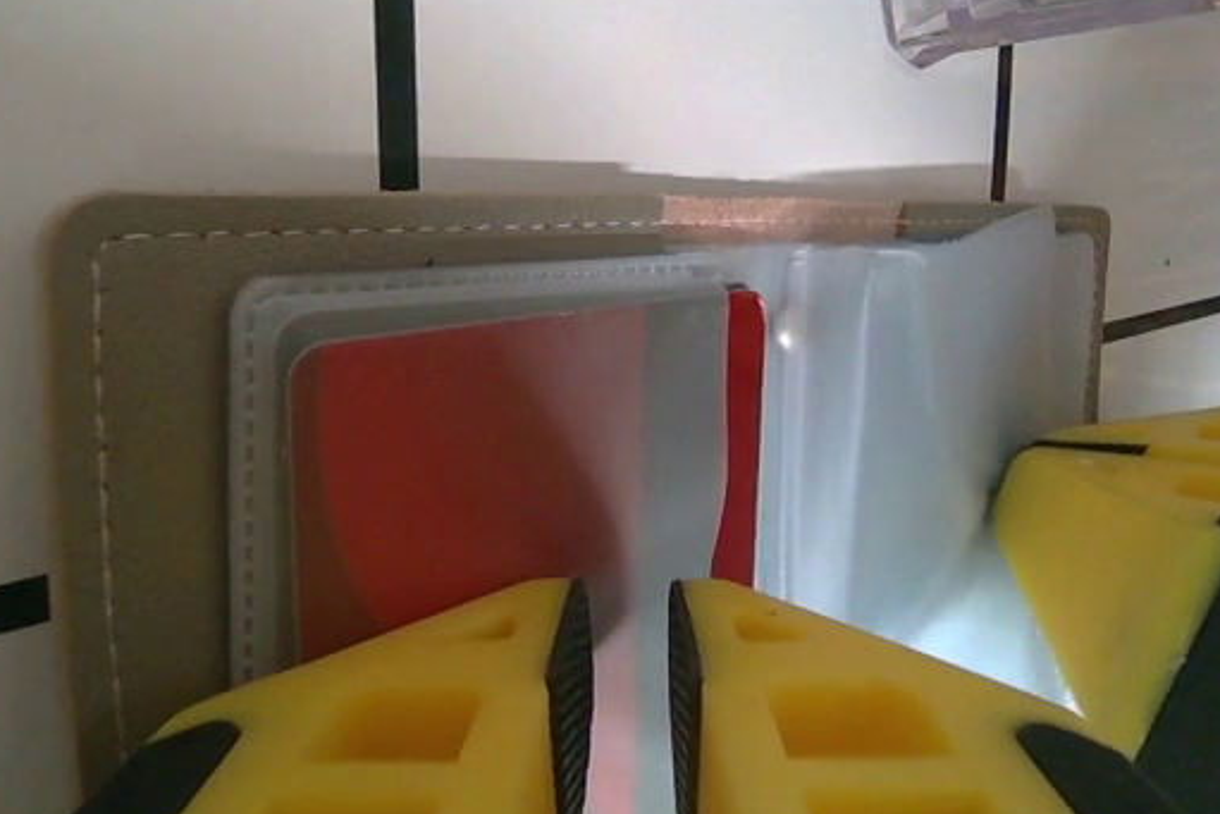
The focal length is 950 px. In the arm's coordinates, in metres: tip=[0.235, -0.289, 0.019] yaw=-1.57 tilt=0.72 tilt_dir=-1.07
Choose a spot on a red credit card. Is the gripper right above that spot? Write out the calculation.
Red credit card: pixel (476, 464)
Where the gripper would land: (596, 603)
Error right in the image: about -0.014 m
Error up in the image: about 0.017 m
Image right, in the arm's axes = (cos(yaw), sin(yaw)) = (cos(-1.57), sin(-1.57)) = (0.001, -1.000)
Image up, in the arm's axes = (-sin(yaw), cos(yaw)) = (1.000, 0.001)
Move = error right * image right + error up * image up = -0.014 * (0.001, -1.000) + 0.017 * (1.000, 0.001) = (0.017, 0.014) m
Goal = tip + move = (0.235, -0.289) + (0.017, 0.014) = (0.252, -0.275) m
Distance to move = sqrt(0.017^2 + 0.014^2) = 0.022 m
Lined up (within 0.02 m)? 0.022 >= 0.02, so no
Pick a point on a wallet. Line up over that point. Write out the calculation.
Wallet: pixel (175, 321)
Where the gripper would land: (596, 603)
Error right in the image: about -0.037 m
Error up in the image: about 0.033 m
Image right, in the arm's axes = (cos(yaw), sin(yaw)) = (cos(-1.57), sin(-1.57)) = (0.001, -1.000)
Image up, in the arm's axes = (-sin(yaw), cos(yaw)) = (1.000, 0.001)
Move = error right * image right + error up * image up = -0.037 * (0.001, -1.000) + 0.033 * (1.000, 0.001) = (0.033, 0.037) m
Goal = tip + move = (0.235, -0.289) + (0.033, 0.037) = (0.268, -0.252) m
Distance to move = sqrt(0.033^2 + 0.037^2) = 0.050 m
Lined up before moving (within 0.02 m)? 0.050 >= 0.02, so no
